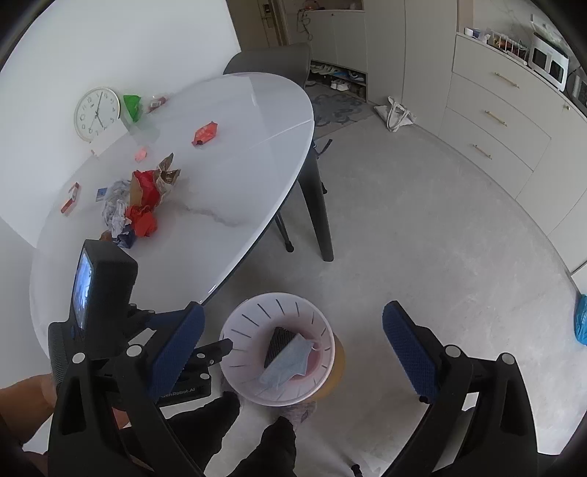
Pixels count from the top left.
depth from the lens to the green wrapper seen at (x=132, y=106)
Around 0.686 m.
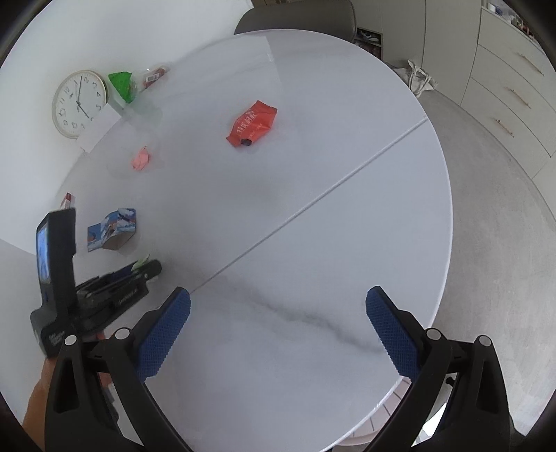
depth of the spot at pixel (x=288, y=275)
Around 0.198 m.
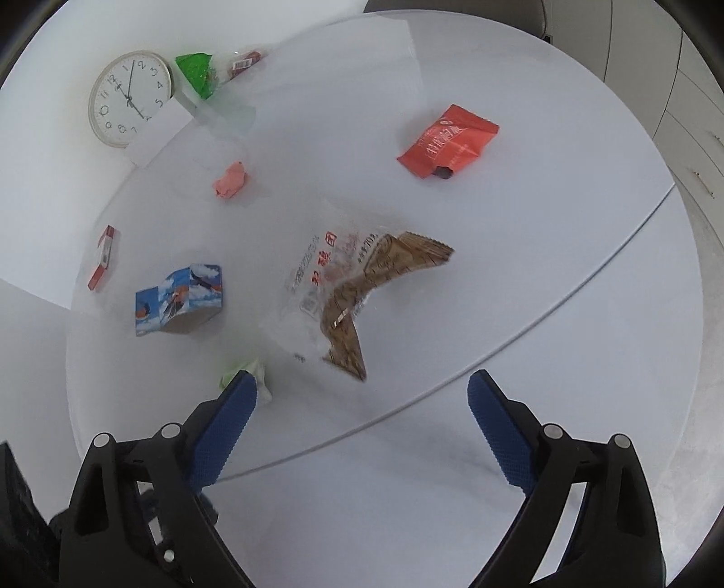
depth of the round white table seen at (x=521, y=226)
Around 0.165 m.
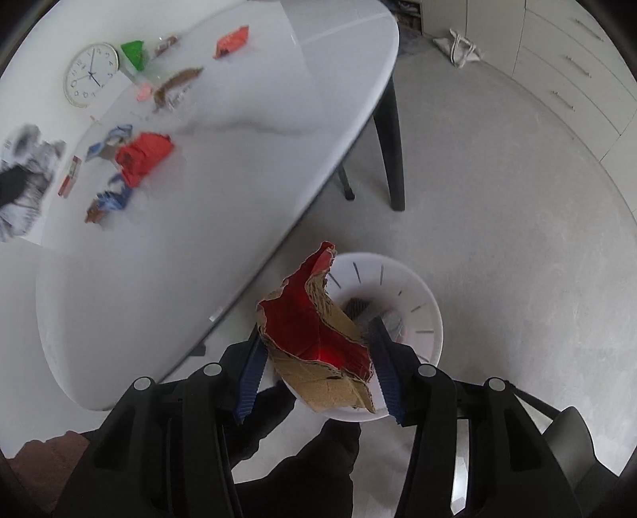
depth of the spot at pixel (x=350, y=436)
Around 0.571 m.
